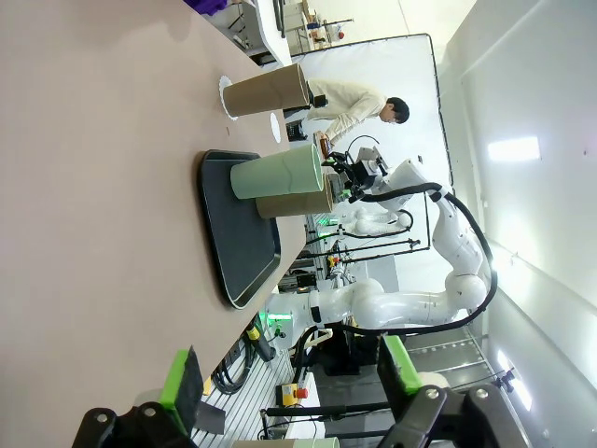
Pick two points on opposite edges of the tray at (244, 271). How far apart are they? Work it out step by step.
True size ≈ 26.9 cm
Edges: (224, 151), (256, 293)
Size in pixels = √((256 - 224)² + (293 - 151)²) = 146 px
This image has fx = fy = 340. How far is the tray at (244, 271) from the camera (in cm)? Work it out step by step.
Distance = focal length × true size / size in pixels = 340 × 26.9 / 146 = 62.6 cm
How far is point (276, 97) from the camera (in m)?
0.604
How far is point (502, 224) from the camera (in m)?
3.409
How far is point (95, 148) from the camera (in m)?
0.277
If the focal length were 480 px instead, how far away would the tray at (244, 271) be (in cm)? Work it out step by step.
Distance = focal length × true size / size in pixels = 480 × 26.9 / 146 = 88.4 cm
